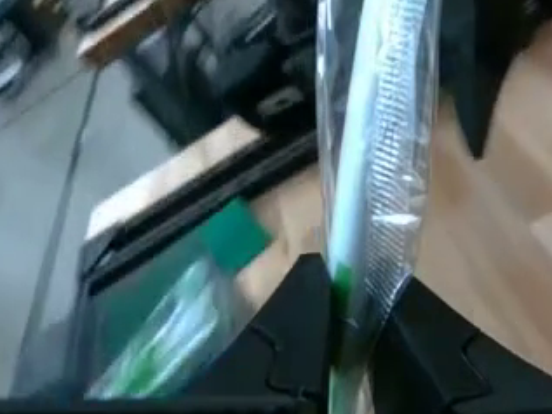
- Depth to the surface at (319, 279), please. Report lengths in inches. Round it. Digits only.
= 4
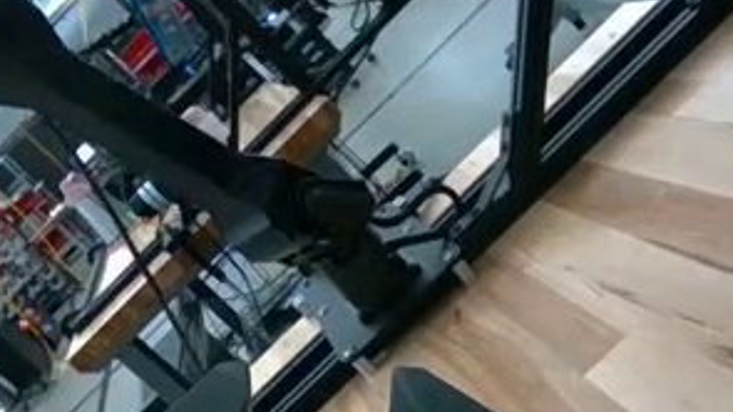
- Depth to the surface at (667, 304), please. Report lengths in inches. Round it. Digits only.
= 18
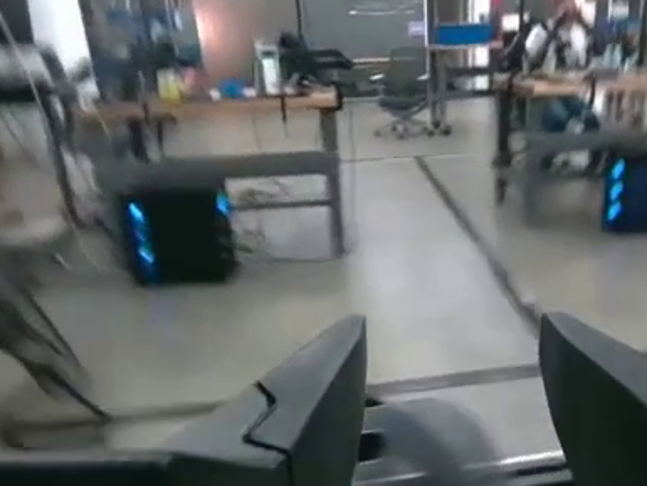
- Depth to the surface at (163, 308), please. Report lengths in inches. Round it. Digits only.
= 99
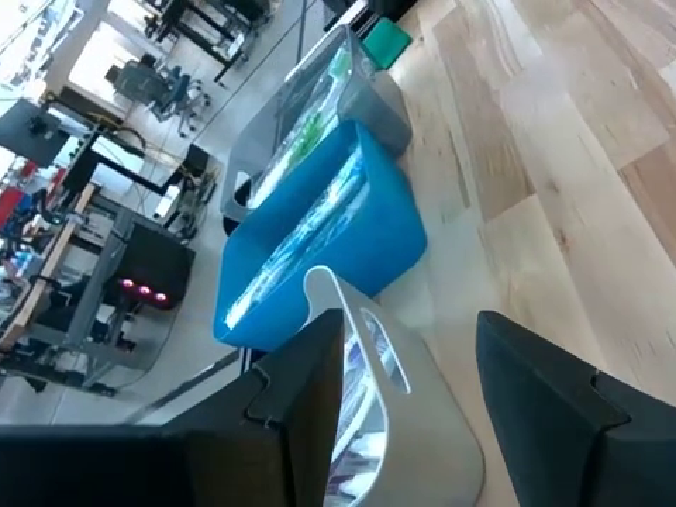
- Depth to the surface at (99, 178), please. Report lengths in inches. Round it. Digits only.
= 154
